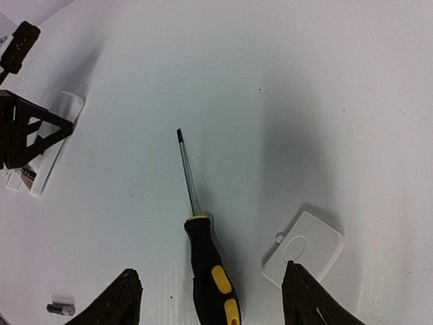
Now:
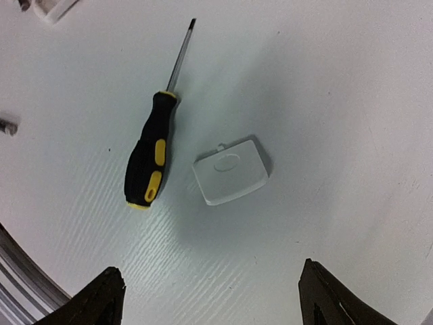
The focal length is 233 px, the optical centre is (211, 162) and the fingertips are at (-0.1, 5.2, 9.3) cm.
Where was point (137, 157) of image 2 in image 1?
[200, 296]
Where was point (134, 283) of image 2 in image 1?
out of view
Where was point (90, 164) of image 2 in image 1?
[160, 318]
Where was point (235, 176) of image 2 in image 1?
[310, 257]
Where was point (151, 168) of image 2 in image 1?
[221, 300]
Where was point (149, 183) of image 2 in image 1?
[227, 315]
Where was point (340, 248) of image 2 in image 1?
out of view
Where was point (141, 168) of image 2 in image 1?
[210, 306]
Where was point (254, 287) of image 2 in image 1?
out of view
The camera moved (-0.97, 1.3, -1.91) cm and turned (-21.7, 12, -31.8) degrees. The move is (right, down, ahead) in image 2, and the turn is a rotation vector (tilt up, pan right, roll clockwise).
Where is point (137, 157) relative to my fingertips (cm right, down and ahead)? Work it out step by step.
In image 1: (200, 296)
Lens distortion: too large to triangulate
Depth by eye ≈ 15.0 cm
Right of the camera ≈ -4.9 cm
Down from the camera ≈ -0.4 cm
Offset = (right, down, depth) − fingertips = (-4.9, -0.4, 15.0) − (-0.1, 5.2, 9.3) = (-4.8, -5.6, 5.7) cm
Between the fingers? no
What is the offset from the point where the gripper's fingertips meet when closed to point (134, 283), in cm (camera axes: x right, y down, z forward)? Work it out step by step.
In image 1: out of view, so can't triangulate
Depth by eye ≈ 17.3 cm
Right of the camera ≈ -6.5 cm
Down from the camera ≈ 10.2 cm
Offset = (right, down, depth) − fingertips = (-6.5, 10.2, 17.3) − (-0.1, 5.2, 9.3) = (-6.4, 5.0, 8.0) cm
Between the fingers? no
